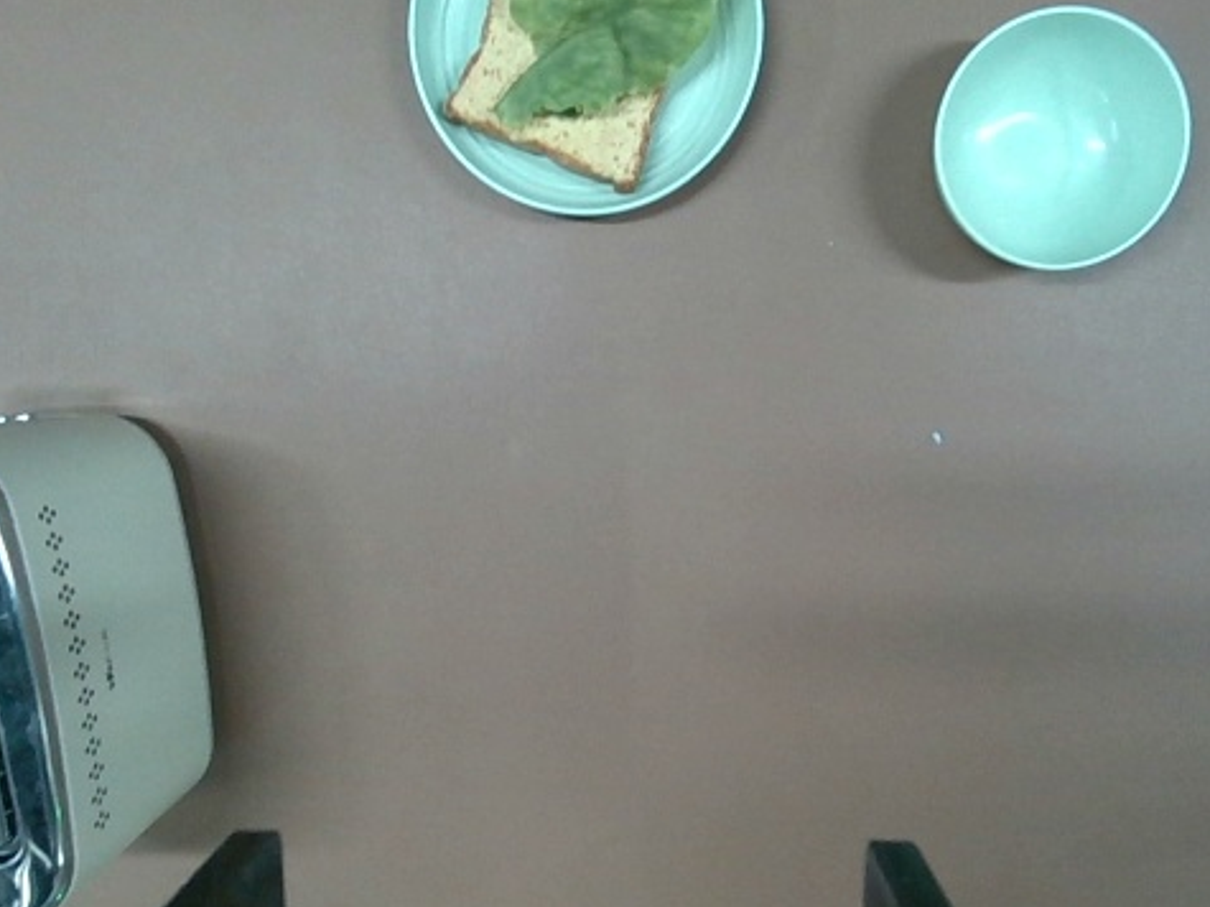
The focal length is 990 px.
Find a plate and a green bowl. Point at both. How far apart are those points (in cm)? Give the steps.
Plate: pixel (541, 179), depth ≈ 57.2 cm
Green bowl: pixel (1063, 126), depth ≈ 55.8 cm
Difference across the image ≈ 30.0 cm
Depth difference = 57.2 - 55.8 = 1.4 cm
Distance = √(difference across the image² + depth difference²) = √(30.0² + 1.4²) = 30.0 cm
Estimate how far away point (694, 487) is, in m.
0.610
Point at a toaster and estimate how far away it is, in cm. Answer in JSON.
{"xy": [14, 686], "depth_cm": 45.6}
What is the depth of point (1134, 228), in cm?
53.4
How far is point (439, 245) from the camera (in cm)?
59.1
